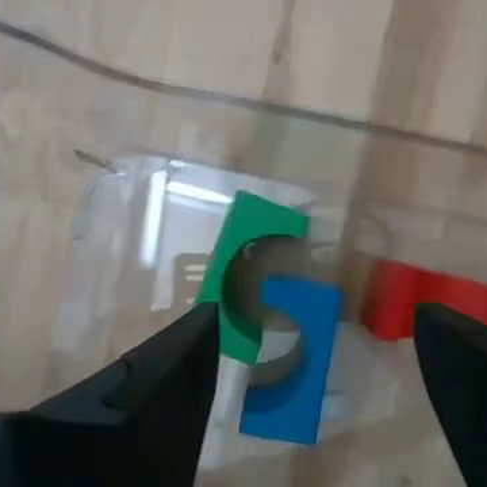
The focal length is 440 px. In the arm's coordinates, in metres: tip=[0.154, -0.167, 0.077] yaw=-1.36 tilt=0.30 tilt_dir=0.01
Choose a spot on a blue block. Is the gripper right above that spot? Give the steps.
Blue block: at (282, 413)
Where the gripper would land: (290, 291)
Offset right in the image ≈ -0.002 m
Offset up in the image ≈ -0.049 m
Image right, in the arm's axes = (cos(yaw), sin(yaw)) = (cos(-1.36), sin(-1.36)) = (0.209, -0.978)
Image up, in the arm's axes = (-sin(yaw), cos(yaw)) = (0.978, 0.209)
Move = offset right * image right + offset up * image up = -0.002 * (0.209, -0.978) + (-0.049) * (0.978, 0.209) = (-0.048, -0.008) m
New position = tip + move = (0.154, -0.167) + (-0.048, -0.008) = (0.106, -0.175) m
Length of the move = sqrt((-0.048)^2 + (-0.008)^2) = 0.049 m
Lined up (within 0.02 m)? 0.049 >= 0.02, so no
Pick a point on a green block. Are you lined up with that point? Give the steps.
Green block: at (260, 218)
Where the gripper would land: (290, 291)
Offset right in the image ≈ -0.011 m
Offset up in the image ≈ 0.027 m
Image right, in the arm's axes = (cos(yaw), sin(yaw)) = (cos(-1.36), sin(-1.36)) = (0.209, -0.978)
Image up, in the arm's axes = (-sin(yaw), cos(yaw)) = (0.978, 0.209)
Move = offset right * image right + offset up * image up = -0.011 * (0.209, -0.978) + 0.027 * (0.978, 0.209) = (0.024, 0.016) m
New position = tip + move = (0.154, -0.167) + (0.024, 0.016) = (0.178, -0.151) m
Length of the move = sqrt(0.024^2 + 0.016^2) = 0.029 m
Lined up (within 0.02 m)? 0.029 >= 0.02, so no
